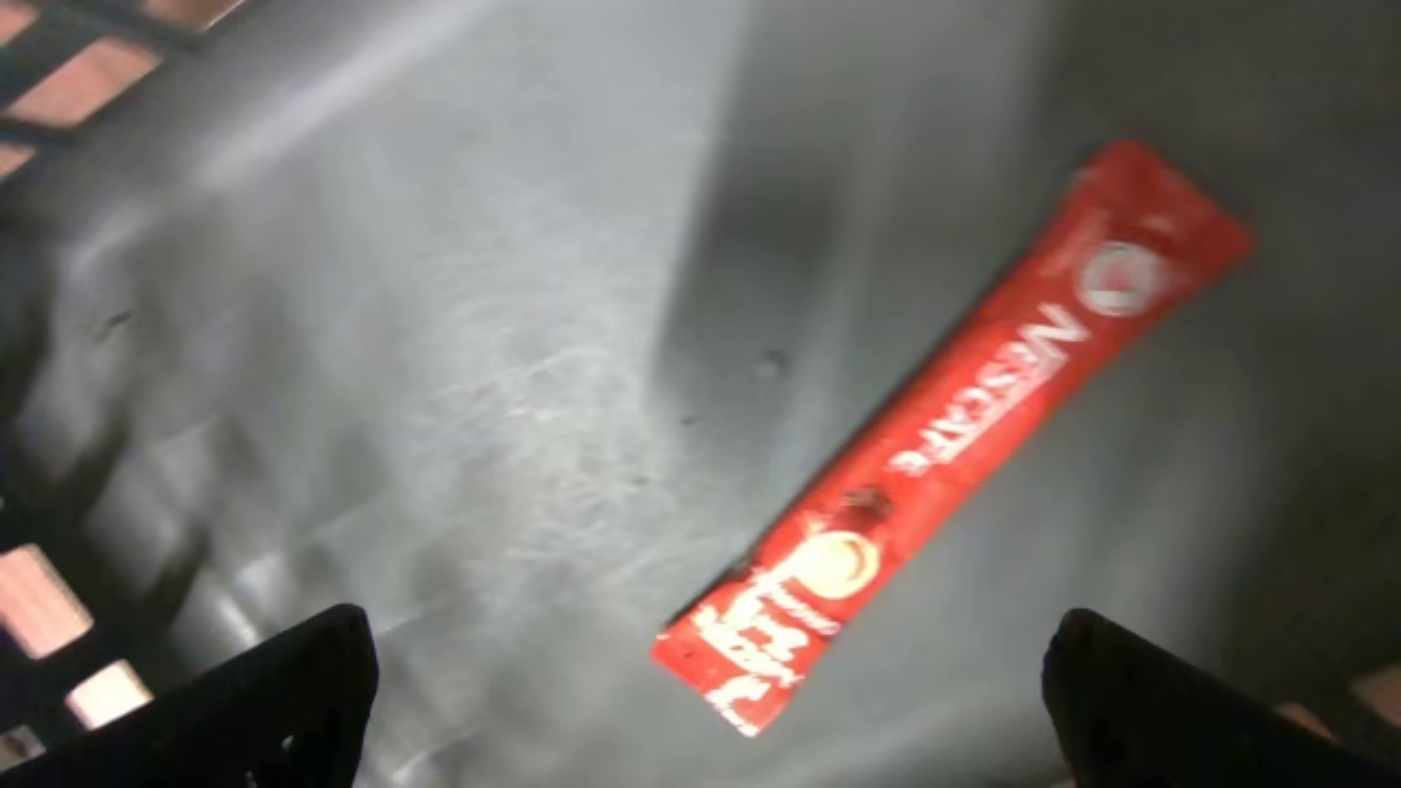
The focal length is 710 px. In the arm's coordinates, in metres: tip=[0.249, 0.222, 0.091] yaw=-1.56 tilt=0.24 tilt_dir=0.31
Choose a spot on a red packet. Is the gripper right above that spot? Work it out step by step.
Red packet: pixel (1141, 241)
Spot straight below the gripper: (725, 464)
Error right in the image ≈ 0.087 m
Error up in the image ≈ 0.053 m
Image right, in the arm's axes = (cos(yaw), sin(yaw)) = (cos(-1.56), sin(-1.56)) = (0.011, -1.000)
Image up, in the arm's axes = (-sin(yaw), cos(yaw)) = (1.000, 0.011)
Move = error right × image right + error up × image up = 0.087 × (0.011, -1.000) + 0.053 × (1.000, 0.011) = (0.054, -0.086) m
Goal = tip + move = (0.249, 0.222) + (0.054, -0.086) = (0.303, 0.136) m
Distance to move = √(0.054² + (-0.086)²) = 0.102 m
Lined up (within 0.02 m)? 0.102 ≥ 0.02, so no
